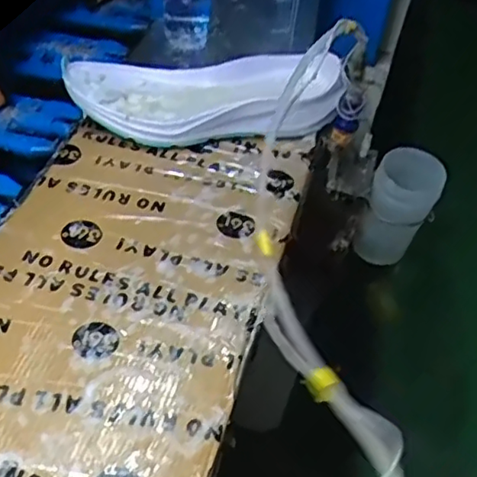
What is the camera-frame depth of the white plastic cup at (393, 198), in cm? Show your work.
Edge pixels: (426, 152), (365, 261)
Physical span parallel to the image plane ≈ 15.0 cm
Apparent span = sqrt((426 - 365)^2 + (261 - 152)^2) = 125 px
Focal length ≈ 610 px
Depth = focal length * physical span / apparent span = 610 * 15.0 / 125 = 73.2 cm
